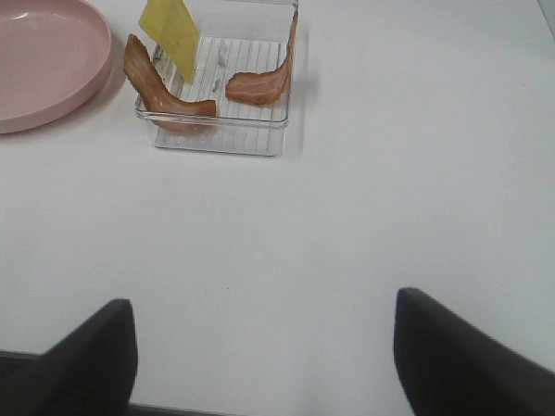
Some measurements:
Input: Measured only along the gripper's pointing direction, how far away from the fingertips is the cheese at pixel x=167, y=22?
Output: 38.6 centimetres more.
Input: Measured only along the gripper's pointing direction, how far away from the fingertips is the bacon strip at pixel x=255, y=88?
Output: 36.9 centimetres more.
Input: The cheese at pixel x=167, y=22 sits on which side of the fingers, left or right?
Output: Confirmed: left.
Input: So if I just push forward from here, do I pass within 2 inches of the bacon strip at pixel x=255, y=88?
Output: yes
